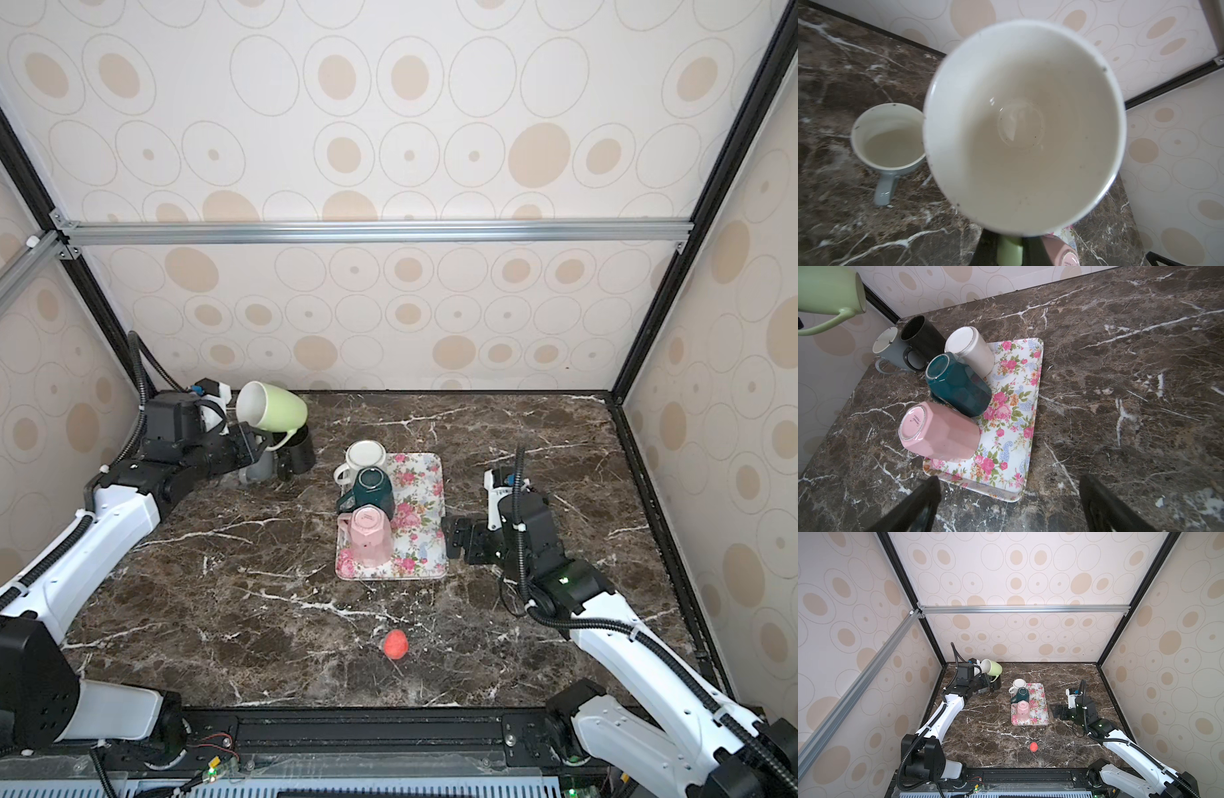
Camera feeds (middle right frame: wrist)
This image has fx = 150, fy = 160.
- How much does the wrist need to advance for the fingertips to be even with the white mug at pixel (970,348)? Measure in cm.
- Estimated 23.7 cm.
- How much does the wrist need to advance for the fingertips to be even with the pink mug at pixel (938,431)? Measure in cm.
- Estimated 10.5 cm.
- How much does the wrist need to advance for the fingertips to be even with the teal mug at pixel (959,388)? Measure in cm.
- Estimated 16.5 cm.
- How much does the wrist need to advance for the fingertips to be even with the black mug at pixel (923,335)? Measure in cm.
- Estimated 33.1 cm.
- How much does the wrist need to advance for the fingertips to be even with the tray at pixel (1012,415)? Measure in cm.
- Estimated 17.9 cm.
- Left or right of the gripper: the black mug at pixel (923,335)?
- Going by the photo, left.
